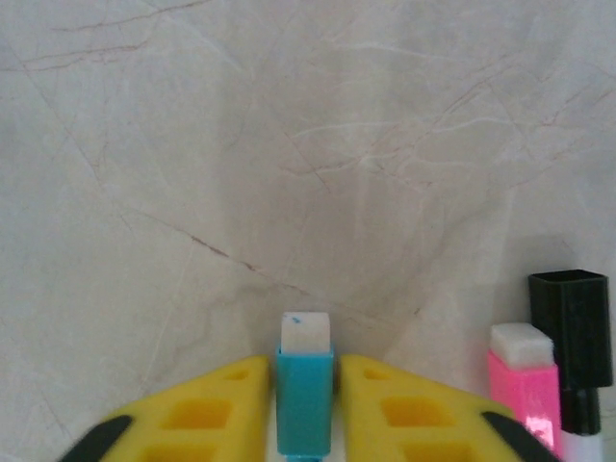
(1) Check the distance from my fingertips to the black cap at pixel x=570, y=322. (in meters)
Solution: 0.060m
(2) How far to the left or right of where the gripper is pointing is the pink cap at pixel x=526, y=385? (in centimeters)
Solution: 4.6cm to the right
